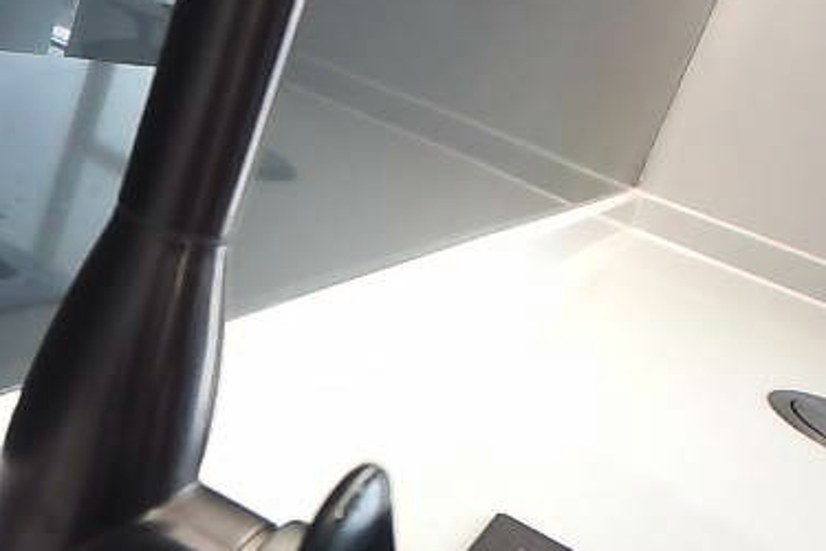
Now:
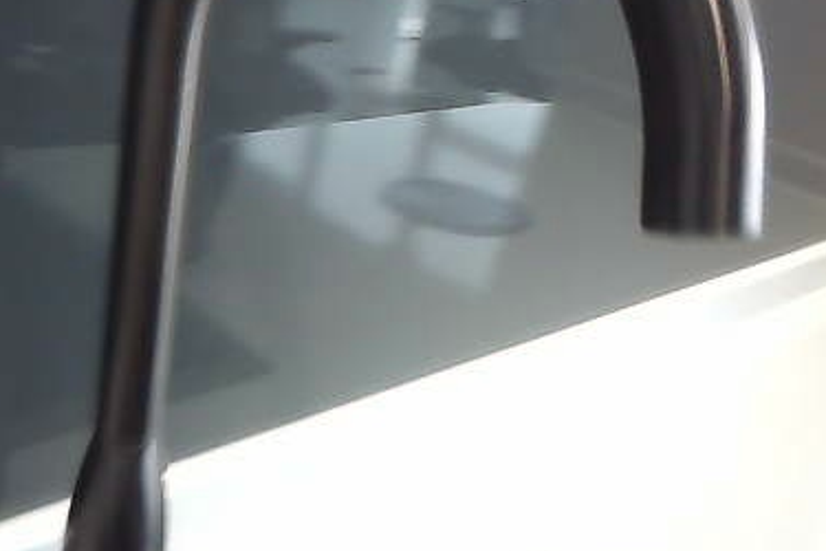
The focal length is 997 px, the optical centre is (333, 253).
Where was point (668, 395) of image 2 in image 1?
[510, 342]
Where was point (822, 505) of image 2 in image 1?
[698, 443]
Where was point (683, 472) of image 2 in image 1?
[568, 414]
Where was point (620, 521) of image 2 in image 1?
[543, 463]
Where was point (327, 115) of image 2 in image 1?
out of view
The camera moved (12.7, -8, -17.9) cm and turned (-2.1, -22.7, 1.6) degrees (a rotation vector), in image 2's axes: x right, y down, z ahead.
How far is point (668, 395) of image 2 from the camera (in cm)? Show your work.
Match in image 1: (510, 342)
Lens distortion: small
With the camera's turn undone = (510, 342) rotated by (2.1, 22.7, -1.6) degrees = (976, 305)
Disparity in x = 976 - 668 = 308 px
Pixels from centre = 976 - 333 = 643 px
Depth = (focal length * move right - pixels from centre * move ahead) / disparity = (997 * 12.7 - 643 * (-17.9)) / 308 = (12661.9 - (-11509.7)) / 308 = 24171.6 / 308 = 78.5 cm
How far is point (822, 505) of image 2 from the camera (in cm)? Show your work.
Match in image 1: (698, 443)
Lens distortion: small
With the camera's turn undone = (698, 443) rotated by (2.1, 22.7, -1.6) degrees = (1258, 433)
Disparity in x = 1258 - 822 = 436 px
Pixels from centre = 1258 - 333 = 925 px
Depth = (focal length * move right - pixels from centre * move ahead) / disparity = (997 * 12.7 - 925 * (-17.9)) / 436 = (12661.9 - (-16557.5)) / 436 = 29219.4 / 436 = 67.0 cm
